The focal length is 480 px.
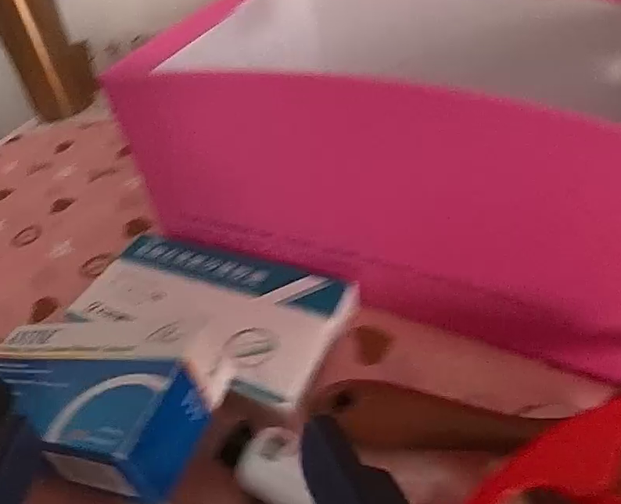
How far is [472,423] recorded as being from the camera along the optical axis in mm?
151

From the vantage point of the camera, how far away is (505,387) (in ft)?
0.574

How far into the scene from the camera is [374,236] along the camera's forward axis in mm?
187

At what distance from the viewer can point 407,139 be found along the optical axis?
0.499 ft

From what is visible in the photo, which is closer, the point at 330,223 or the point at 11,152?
the point at 330,223

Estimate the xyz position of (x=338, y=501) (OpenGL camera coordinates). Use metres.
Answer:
(0.008, -0.049, -0.087)

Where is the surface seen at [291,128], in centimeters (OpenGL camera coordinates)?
(-0.5, 4.4, -16.9)

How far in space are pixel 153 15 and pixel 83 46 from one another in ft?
0.325

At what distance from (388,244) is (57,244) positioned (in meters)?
0.207

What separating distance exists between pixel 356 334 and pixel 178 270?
85 millimetres

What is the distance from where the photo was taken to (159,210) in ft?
0.781

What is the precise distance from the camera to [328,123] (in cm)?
16.2

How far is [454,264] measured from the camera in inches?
6.96

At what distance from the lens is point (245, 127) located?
0.177 meters

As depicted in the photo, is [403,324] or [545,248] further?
[403,324]

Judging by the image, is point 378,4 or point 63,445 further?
point 378,4

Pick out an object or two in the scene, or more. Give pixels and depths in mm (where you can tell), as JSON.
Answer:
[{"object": "Antine box", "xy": [123, 420], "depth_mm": 119}, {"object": "small white tube", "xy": [279, 466], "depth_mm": 137}, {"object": "red comb", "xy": [590, 481]}]

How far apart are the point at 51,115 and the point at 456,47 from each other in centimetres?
40.6
